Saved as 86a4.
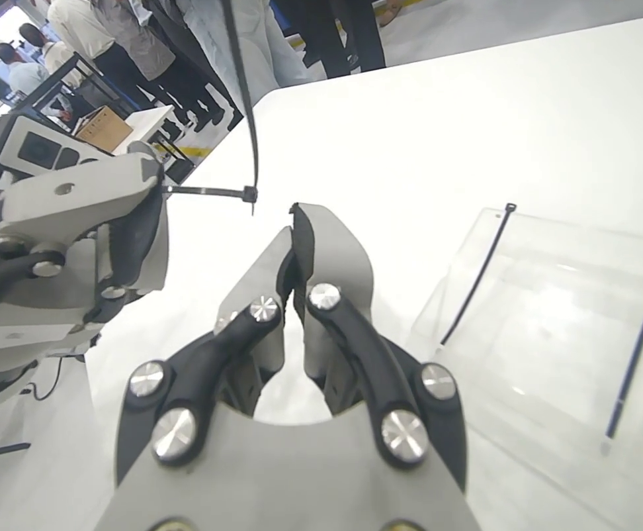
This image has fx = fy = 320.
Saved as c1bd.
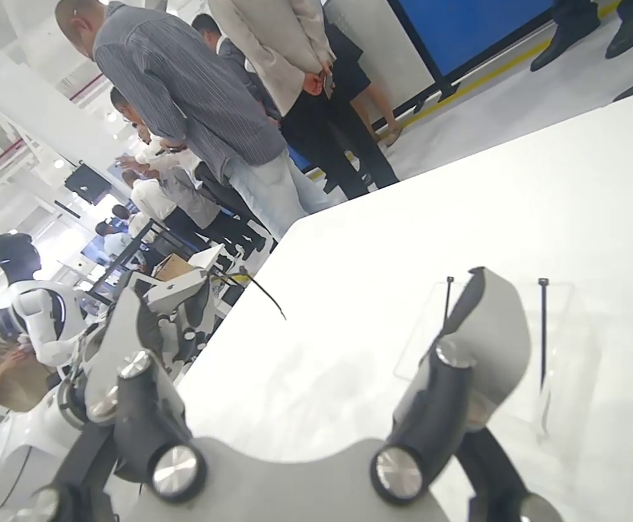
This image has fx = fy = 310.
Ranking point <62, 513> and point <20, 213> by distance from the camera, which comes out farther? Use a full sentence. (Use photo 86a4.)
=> Comparing point <20, 213> and point <62, 513>, the more distant object is point <62, 513>.
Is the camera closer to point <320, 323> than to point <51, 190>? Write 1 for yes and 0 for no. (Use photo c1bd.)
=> 1
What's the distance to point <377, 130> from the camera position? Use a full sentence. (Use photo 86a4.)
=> Point <377, 130> is at a depth of 13.6 inches.
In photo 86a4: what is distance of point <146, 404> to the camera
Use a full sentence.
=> Looking through the camera, point <146, 404> is about 2.5 inches away.
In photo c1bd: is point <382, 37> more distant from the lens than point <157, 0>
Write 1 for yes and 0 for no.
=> 0
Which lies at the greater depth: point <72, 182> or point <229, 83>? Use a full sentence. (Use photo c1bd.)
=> Of point <72, 182> and point <229, 83>, the one with the larger depth is point <72, 182>.
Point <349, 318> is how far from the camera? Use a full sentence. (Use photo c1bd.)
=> The distance from the camera to point <349, 318> is 14.9 inches.
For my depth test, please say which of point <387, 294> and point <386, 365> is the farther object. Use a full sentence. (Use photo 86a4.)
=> Out of point <387, 294> and point <386, 365>, the one further from the camera is point <387, 294>.
